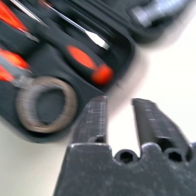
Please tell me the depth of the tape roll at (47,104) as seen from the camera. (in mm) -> 170
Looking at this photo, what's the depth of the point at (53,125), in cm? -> 15.8
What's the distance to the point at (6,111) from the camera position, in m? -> 0.164
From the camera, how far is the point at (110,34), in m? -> 0.196
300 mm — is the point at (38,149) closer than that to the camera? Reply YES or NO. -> YES
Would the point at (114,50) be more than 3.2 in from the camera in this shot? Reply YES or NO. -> YES
